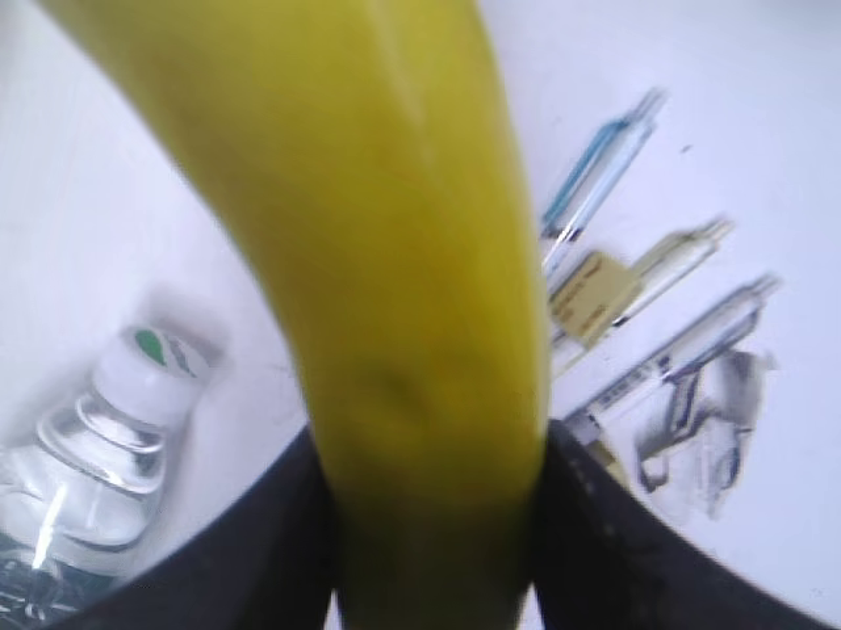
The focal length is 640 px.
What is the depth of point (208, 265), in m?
0.249
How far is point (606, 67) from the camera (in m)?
0.257
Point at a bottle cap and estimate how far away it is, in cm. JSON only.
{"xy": [150, 374], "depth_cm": 25.2}
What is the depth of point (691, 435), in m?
0.312
